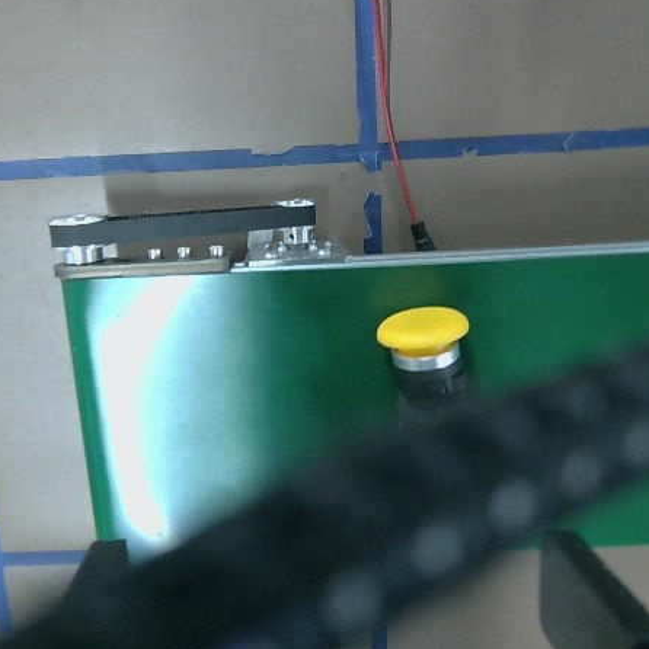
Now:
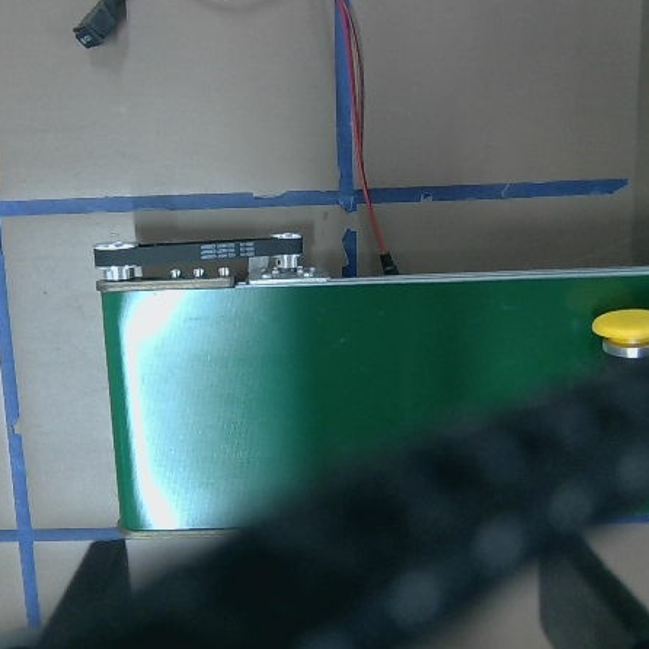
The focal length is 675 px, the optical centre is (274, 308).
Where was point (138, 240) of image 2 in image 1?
[109, 212]
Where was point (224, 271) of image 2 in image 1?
[217, 249]
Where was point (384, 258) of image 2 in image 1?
[417, 228]
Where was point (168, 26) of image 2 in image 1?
out of view
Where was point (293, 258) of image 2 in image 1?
[303, 230]
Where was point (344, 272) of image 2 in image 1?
[366, 247]
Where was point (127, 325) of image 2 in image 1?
[95, 318]
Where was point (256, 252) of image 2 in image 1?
[257, 224]
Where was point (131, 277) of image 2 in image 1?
[98, 259]
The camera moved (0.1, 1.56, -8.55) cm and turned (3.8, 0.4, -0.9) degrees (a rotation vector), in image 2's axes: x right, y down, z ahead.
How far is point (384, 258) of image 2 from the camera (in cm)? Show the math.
Same point in image 1: (417, 228)
Lens distortion: small
With the camera's turn undone = (417, 228) rotated by (-3.8, -0.4, 0.9) degrees = (412, 275)
Parallax in x = 412 − 384 = 28 px
Pixels from centre = 412 − 274 = 138 px
Depth = (focal length × move right − pixels from centre × move ahead) ÷ parallax = (675 × 0.1 − 138 × (-8.55)) ÷ 28 = (67.5 − (-1179.9)) ÷ 28 = 1247.4 ÷ 28 = 44.6 cm
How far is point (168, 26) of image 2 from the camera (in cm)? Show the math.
Same point in image 1: out of view, so can't triangulate
Depth ≈ 43.3 cm
